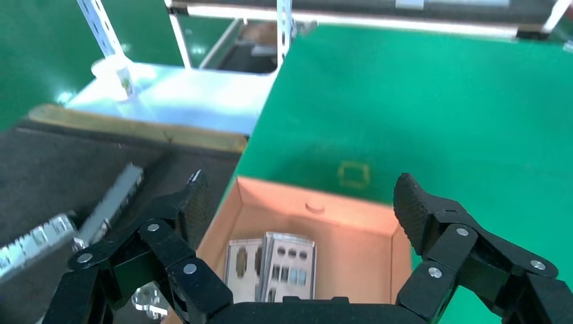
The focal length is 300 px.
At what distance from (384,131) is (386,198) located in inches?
4.67

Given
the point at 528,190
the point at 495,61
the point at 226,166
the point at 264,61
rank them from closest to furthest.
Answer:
the point at 528,190 < the point at 226,166 < the point at 495,61 < the point at 264,61

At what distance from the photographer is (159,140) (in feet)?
1.660

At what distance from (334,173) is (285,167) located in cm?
6.3

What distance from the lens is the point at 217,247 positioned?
0.954 ft

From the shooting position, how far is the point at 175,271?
0.286 feet

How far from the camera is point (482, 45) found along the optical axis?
0.586 metres

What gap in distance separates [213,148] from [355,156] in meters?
0.233

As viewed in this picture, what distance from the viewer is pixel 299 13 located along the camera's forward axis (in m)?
0.829

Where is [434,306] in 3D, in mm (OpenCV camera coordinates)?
(38, 36, 75)

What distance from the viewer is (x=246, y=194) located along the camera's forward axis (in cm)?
32.6

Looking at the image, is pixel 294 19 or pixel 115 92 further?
pixel 294 19

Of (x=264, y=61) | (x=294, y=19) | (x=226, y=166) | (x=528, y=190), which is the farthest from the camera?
(x=264, y=61)

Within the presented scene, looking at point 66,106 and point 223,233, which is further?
point 66,106

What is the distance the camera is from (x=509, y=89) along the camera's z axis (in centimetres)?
49.1

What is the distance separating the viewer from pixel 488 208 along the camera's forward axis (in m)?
0.340

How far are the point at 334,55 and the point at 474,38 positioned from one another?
0.998ft

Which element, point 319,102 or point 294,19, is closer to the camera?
point 319,102

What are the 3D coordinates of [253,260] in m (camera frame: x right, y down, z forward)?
(-0.033, 0.094, 0.290)

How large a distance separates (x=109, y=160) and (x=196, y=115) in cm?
19.3

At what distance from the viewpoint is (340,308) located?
7.4cm

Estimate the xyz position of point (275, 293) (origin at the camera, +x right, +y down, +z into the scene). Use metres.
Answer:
(-0.010, 0.112, 0.256)

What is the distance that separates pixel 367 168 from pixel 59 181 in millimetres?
463
